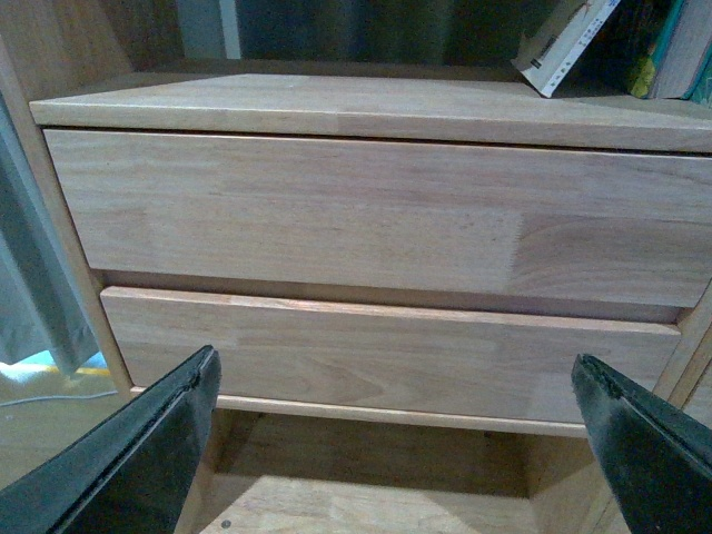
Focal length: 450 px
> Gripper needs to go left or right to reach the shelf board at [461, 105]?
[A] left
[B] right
B
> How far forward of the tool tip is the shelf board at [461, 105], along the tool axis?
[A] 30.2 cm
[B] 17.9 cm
A
